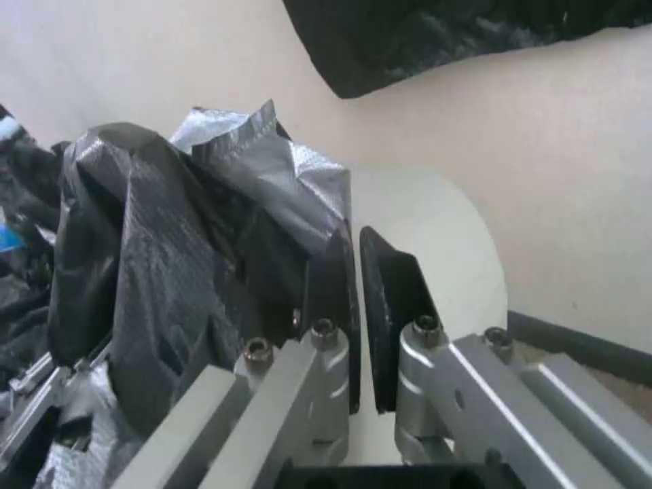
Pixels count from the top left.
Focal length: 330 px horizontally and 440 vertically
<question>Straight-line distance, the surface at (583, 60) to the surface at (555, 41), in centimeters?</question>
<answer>Around 2.6 cm.</answer>
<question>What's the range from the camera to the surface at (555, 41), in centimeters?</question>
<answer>Around 27.6 cm.</answer>
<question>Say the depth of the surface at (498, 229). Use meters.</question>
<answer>Around 0.433 m.</answer>
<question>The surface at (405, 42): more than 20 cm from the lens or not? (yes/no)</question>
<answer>Yes.</answer>
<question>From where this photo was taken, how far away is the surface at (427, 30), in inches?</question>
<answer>Around 12.1 in.</answer>
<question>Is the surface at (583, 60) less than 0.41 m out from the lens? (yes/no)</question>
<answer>Yes.</answer>
